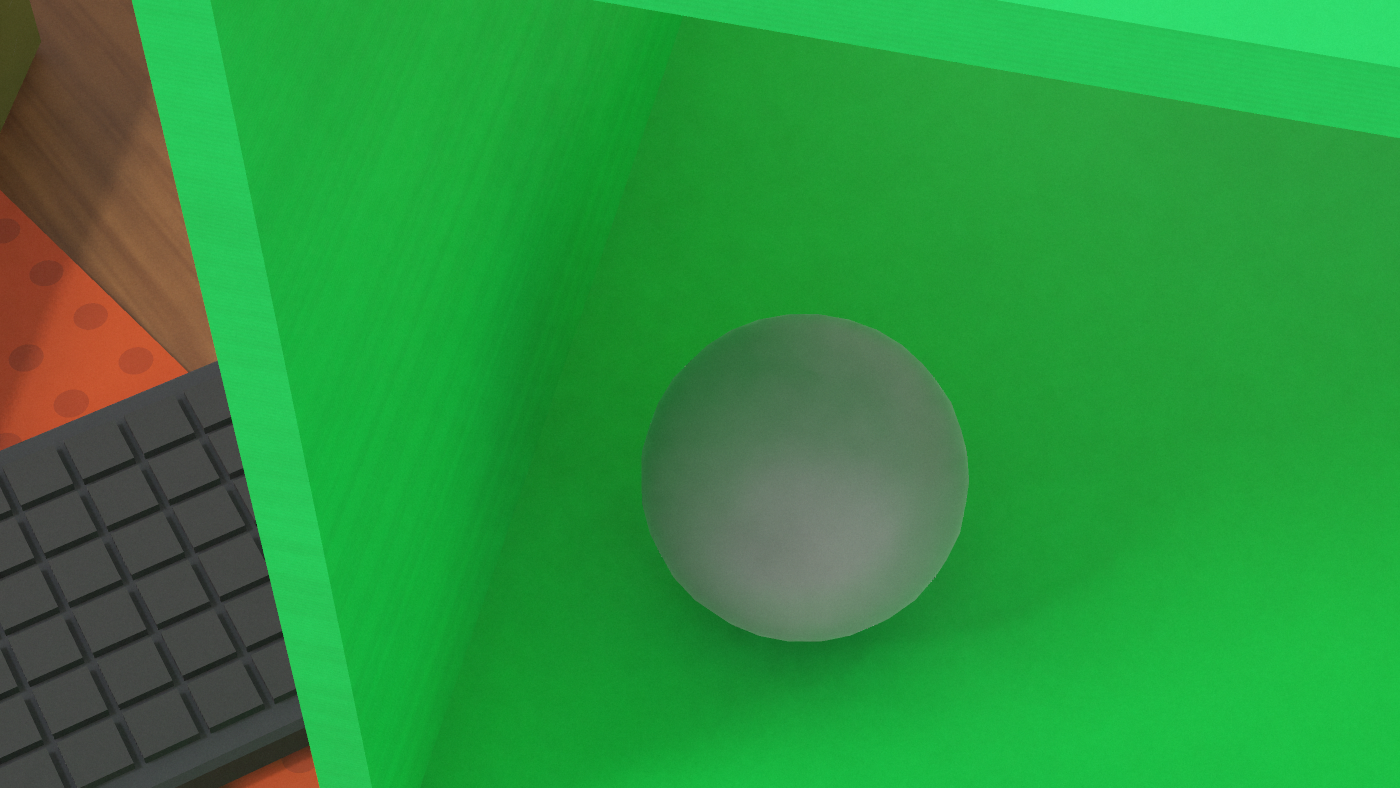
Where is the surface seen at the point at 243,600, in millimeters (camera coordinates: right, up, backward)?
(-129, -58, -731)

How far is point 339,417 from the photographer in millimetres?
265

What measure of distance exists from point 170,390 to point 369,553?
50.7 cm

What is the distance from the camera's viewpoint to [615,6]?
1.196 ft

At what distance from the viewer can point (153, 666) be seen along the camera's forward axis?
71.8 centimetres

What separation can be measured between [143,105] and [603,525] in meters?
0.554

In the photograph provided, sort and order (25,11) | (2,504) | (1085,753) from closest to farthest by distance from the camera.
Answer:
(1085,753), (2,504), (25,11)

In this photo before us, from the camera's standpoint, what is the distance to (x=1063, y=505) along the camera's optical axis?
0.362m

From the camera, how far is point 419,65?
0.270 meters

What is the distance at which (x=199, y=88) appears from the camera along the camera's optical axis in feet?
0.704

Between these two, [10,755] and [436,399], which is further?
[10,755]

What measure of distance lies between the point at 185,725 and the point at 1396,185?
0.414 metres

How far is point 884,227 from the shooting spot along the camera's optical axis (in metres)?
0.393

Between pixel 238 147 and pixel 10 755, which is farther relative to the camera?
pixel 10 755

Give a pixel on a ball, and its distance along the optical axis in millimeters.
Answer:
[804,477], 318 millimeters

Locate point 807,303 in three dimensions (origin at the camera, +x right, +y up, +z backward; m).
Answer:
(0.016, 0.013, -0.384)

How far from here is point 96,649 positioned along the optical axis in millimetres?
721

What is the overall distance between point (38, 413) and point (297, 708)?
0.475ft
